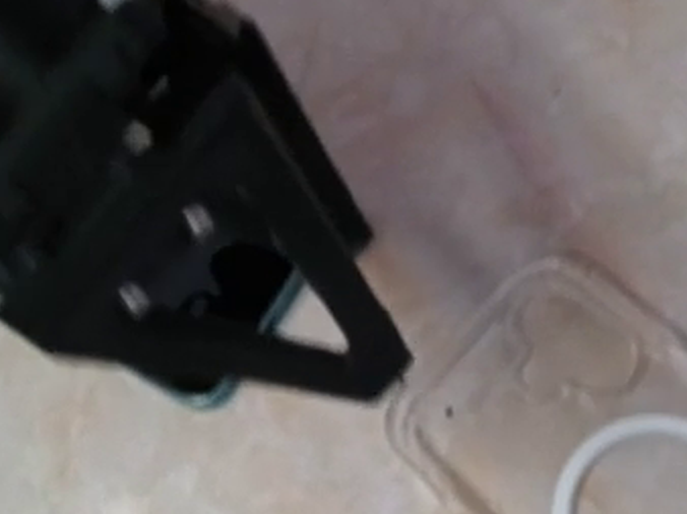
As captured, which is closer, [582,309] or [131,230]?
[131,230]

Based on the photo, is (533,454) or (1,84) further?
(533,454)

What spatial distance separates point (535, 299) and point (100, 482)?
0.497ft

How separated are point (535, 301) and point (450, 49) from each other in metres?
0.107

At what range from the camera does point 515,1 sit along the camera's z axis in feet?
1.211

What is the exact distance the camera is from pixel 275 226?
0.207 meters

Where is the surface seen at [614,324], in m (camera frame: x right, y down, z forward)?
(0.080, 0.020, 0.299)

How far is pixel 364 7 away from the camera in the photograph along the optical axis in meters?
0.392

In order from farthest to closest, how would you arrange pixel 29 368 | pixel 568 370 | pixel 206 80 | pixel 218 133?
pixel 29 368
pixel 568 370
pixel 206 80
pixel 218 133

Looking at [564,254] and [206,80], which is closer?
[206,80]

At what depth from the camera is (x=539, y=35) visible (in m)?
0.358

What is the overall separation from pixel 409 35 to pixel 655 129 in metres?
0.101

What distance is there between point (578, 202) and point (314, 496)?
122 millimetres

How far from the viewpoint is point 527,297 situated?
12.30 inches

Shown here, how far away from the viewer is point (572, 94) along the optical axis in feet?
1.123

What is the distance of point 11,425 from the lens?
35.5 centimetres

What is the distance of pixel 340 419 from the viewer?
31.4 centimetres

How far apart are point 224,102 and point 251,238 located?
0.105ft

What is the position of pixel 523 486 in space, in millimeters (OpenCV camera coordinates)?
(50, 65, 286)

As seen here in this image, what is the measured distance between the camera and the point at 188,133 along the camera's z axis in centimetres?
19.4

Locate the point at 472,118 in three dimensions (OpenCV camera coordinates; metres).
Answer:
(0.044, -0.047, 0.351)

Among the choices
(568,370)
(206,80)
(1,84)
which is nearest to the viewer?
(1,84)

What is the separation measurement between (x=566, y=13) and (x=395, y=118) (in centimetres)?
7.2
